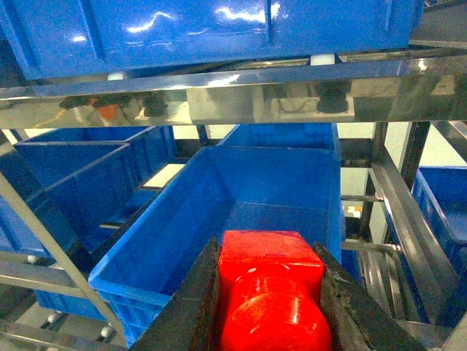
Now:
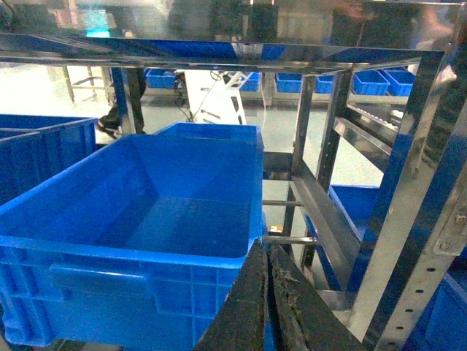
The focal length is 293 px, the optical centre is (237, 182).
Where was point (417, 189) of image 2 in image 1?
out of view
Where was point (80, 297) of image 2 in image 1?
hidden
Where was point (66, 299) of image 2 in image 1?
hidden
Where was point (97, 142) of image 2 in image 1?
[175, 137]
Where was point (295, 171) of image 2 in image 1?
[375, 158]
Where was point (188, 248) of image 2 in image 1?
hidden
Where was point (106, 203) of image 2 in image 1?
[190, 218]
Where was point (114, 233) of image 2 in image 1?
[199, 244]
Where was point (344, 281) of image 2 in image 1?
[432, 308]
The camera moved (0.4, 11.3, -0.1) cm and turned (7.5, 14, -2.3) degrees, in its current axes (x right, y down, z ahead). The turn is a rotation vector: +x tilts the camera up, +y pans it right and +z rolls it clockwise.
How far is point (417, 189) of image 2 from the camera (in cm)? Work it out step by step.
In image 1: out of view, so can't triangulate
Depth by eye ≈ 34.9 cm
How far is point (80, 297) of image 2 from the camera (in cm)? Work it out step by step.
In image 1: hidden, so can't triangulate
Depth by eye ≈ 32.4 cm
